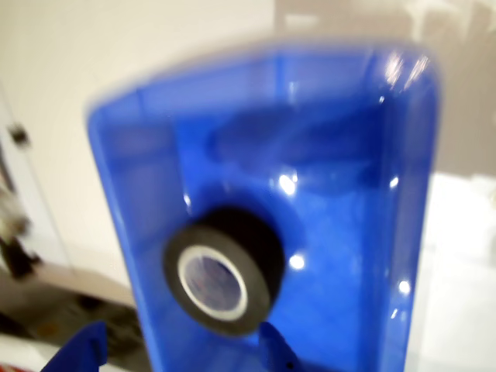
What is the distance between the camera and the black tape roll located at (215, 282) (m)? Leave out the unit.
0.176
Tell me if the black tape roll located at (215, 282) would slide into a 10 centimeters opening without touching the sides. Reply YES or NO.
YES
